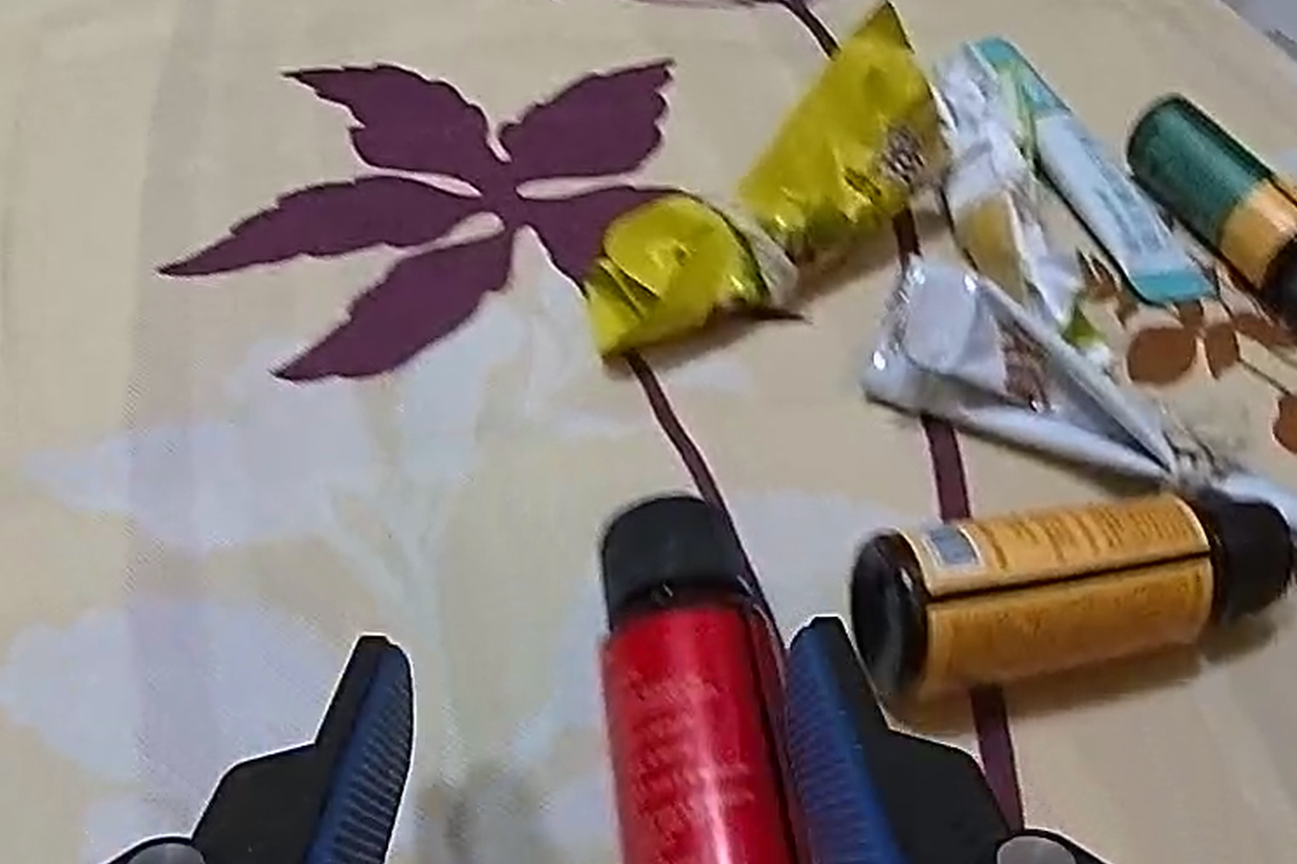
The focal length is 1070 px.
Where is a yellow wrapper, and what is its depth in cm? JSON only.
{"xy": [857, 143], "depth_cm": 19.9}
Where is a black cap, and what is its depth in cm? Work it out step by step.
Location: (672, 537)
Edges: (601, 564), (738, 540)
Apparent size = √((738 − 601)² + (564 − 540)²) = 139 px
Actual size ≈ 1.8 cm
Distance = focal length × actual size / apparent size = 1070 × 1.8 / 139 = 13.9 cm
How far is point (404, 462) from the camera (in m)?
0.17
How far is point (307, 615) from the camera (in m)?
0.15
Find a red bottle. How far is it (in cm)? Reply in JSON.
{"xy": [692, 678], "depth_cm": 12.3}
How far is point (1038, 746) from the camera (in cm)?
13.9
